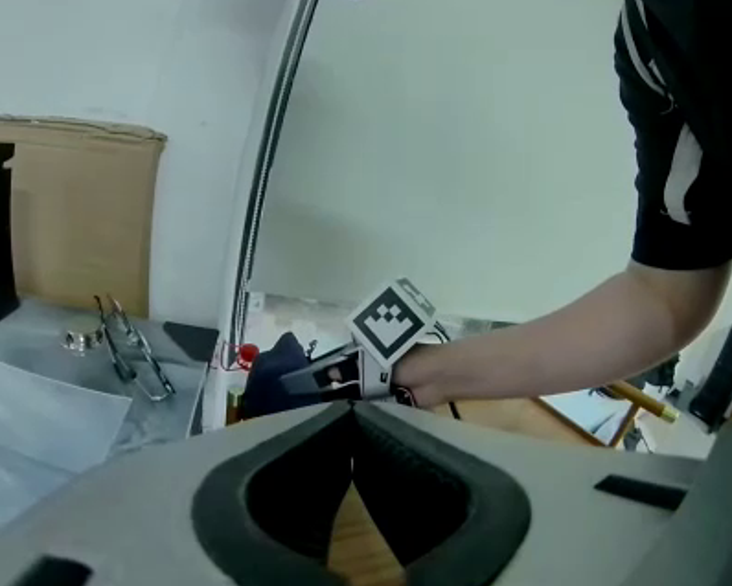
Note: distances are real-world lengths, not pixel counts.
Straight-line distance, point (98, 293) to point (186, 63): 0.27 metres.
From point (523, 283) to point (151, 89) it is 0.98 metres.
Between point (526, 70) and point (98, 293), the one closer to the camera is point (98, 293).
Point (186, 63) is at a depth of 0.20 metres.
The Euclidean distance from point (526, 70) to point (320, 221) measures 0.72 metres.
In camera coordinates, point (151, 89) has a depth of 0.20 metres.
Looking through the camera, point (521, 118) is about 0.62 metres away.
